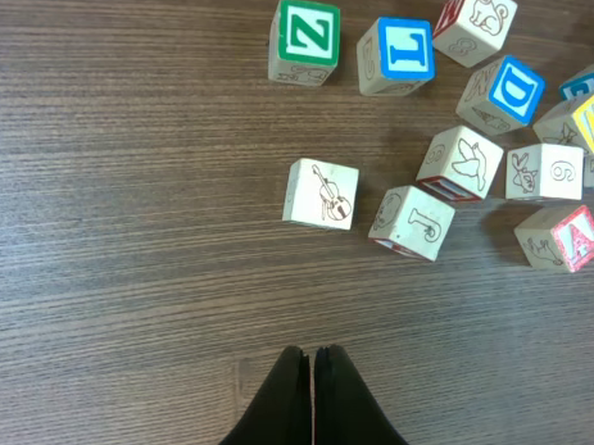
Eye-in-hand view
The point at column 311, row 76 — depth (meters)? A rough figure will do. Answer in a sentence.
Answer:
In camera coordinates, the point at column 311, row 76 has a depth of 0.21 m.
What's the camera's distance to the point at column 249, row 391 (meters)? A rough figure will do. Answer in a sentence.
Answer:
The point at column 249, row 391 has a depth from the camera of 0.22 m.
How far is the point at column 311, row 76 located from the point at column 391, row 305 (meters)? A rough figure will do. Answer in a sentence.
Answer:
As the crow flies, the point at column 311, row 76 to the point at column 391, row 305 is 0.14 m.
